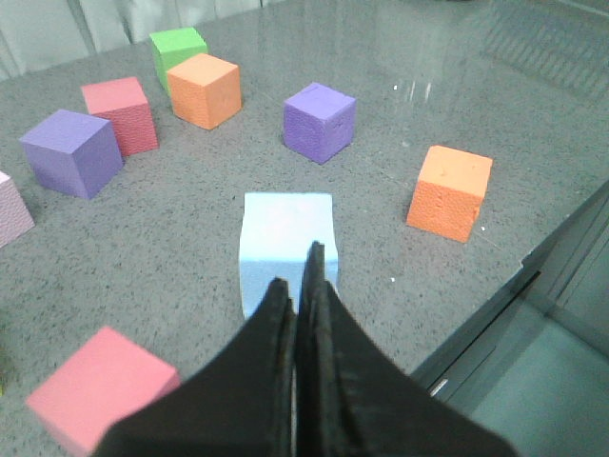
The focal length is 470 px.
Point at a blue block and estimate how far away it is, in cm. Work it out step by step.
Position in the image: (282, 223)
Edges: (239, 256), (336, 251)
Span in the image = sqrt((336 - 239)^2 + (256 - 251)^2) = 97 px
Real span: about 6.0 cm
Depth = focal length * real span / span in the image = 470 * 6.0 / 97 = 29.1 cm
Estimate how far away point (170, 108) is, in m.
0.607
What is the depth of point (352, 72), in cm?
69.8
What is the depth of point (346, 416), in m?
0.066
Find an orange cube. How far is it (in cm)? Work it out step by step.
Position in the image: (453, 178)
Edges: (438, 233), (461, 152)
Span in the image = sqrt((461 - 438)^2 + (233 - 152)^2) = 84 px
Real span: about 8.2 cm
Depth = focal length * real span / span in the image = 470 * 8.2 / 84 = 45.9 cm
